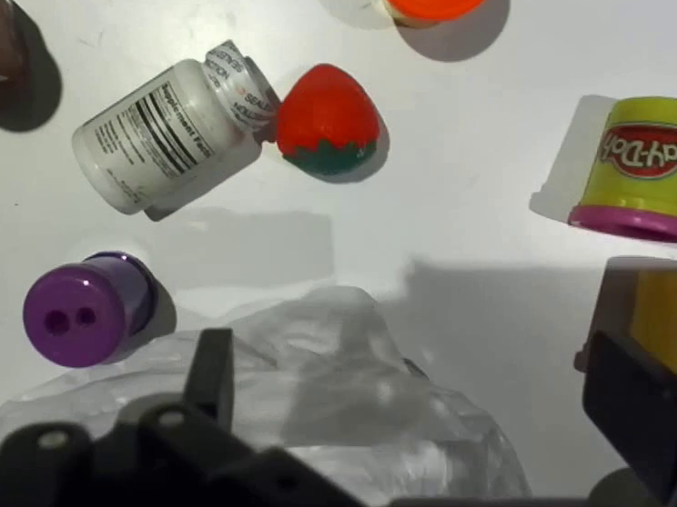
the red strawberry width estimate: 4 centimeters
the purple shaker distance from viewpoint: 28 centimeters
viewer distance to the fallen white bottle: 28 centimeters
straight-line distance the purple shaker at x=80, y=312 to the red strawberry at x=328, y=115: 13 centimeters
